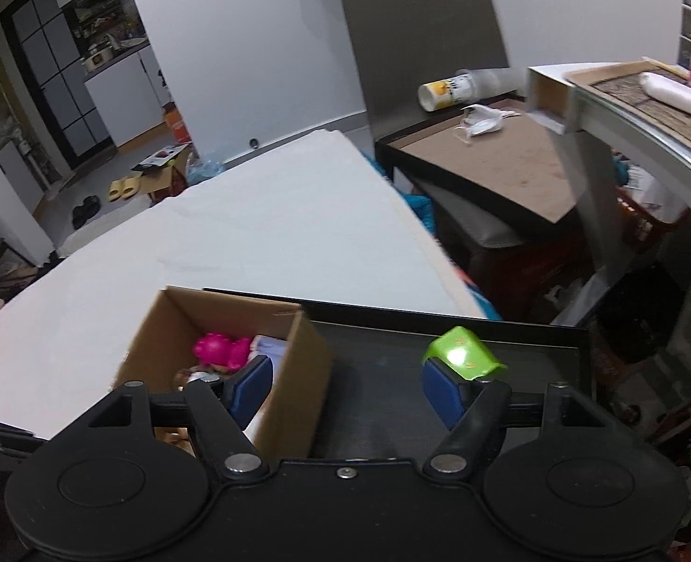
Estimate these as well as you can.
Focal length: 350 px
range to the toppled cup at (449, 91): 60.7 cm
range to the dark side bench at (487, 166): 50.4 cm
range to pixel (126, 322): 42.3 cm
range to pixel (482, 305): 33.2 cm
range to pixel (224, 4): 98.9 cm
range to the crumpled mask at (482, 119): 58.7 cm
